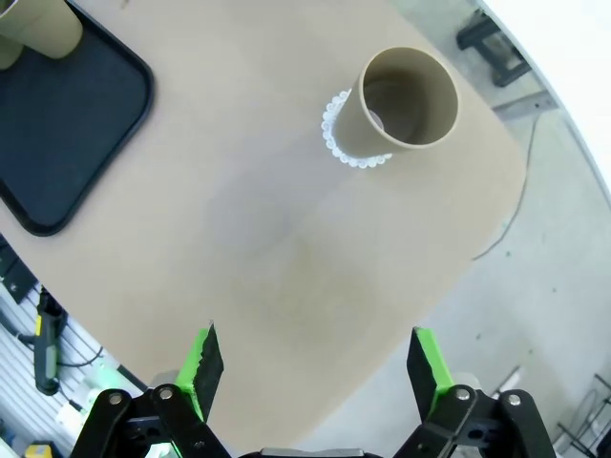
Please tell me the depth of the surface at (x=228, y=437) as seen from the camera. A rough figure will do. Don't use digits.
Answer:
seventeen inches
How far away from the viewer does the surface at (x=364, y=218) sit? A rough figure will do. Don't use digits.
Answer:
sixteen inches
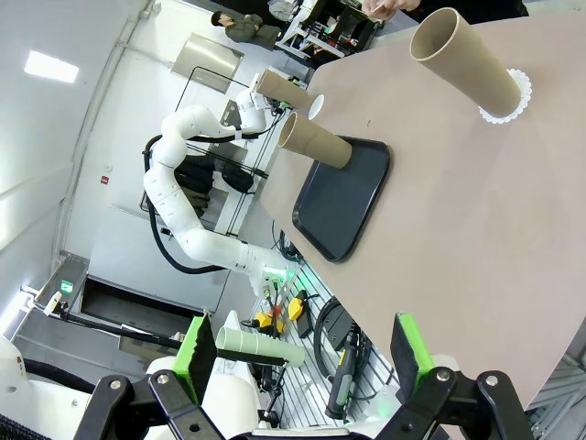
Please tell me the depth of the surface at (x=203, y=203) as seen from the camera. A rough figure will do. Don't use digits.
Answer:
one hundred sixty-nine inches
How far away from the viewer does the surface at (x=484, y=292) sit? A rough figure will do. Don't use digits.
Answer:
fourteen inches
